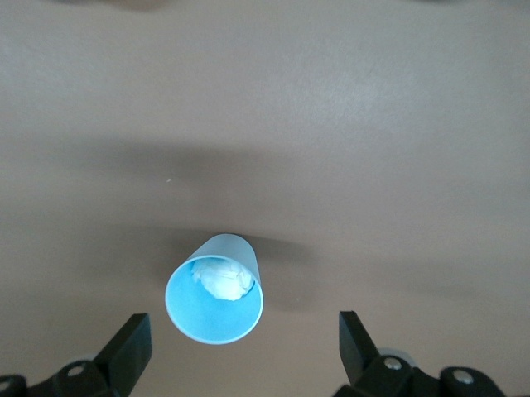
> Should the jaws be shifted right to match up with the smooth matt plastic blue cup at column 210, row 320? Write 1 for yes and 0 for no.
0
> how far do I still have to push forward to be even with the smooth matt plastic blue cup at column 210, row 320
approx. 10.8cm
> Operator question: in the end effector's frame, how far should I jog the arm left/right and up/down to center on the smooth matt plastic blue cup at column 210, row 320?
left: 3.7cm; down: 5.8cm
